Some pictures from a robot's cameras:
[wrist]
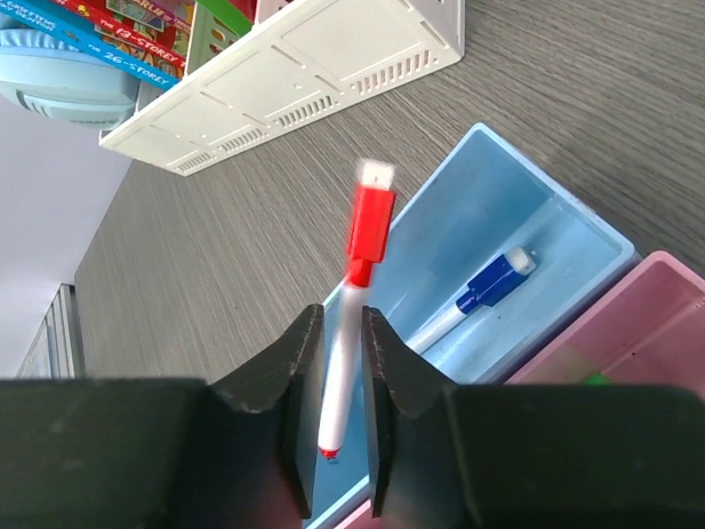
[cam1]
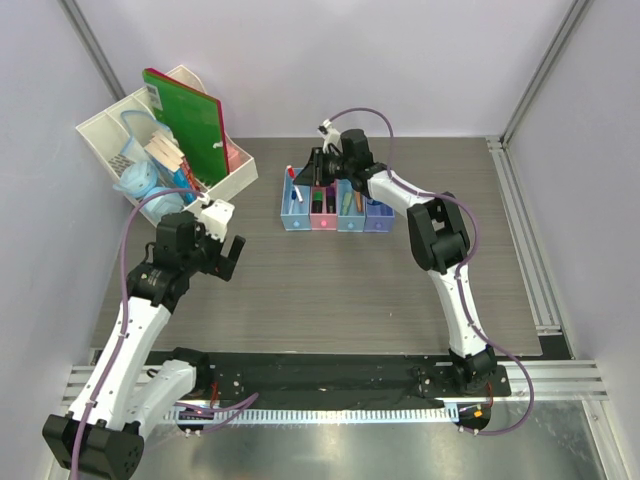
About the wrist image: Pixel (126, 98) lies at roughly 34.9 centimetres from the camera.
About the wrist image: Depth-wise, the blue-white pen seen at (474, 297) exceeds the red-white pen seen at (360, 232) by 7.5 centimetres.
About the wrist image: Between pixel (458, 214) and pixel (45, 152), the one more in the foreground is pixel (458, 214).
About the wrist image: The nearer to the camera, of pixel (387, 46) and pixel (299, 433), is pixel (299, 433).
